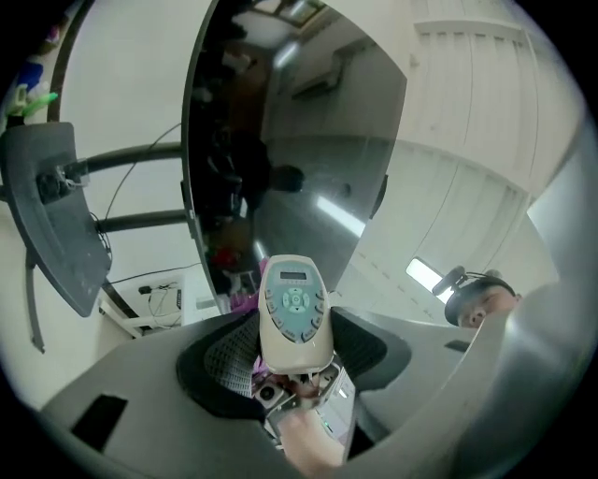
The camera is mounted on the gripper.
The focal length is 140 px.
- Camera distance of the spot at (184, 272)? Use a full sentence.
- The spot at (184, 272) is at a depth of 84.6 centimetres.
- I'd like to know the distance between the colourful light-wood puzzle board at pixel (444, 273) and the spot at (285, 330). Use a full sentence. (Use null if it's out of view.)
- null
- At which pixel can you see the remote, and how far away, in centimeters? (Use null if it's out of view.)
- (294, 313), 9.9 centimetres
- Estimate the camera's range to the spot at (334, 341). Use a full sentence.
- The depth of the spot at (334, 341) is 9.7 centimetres.
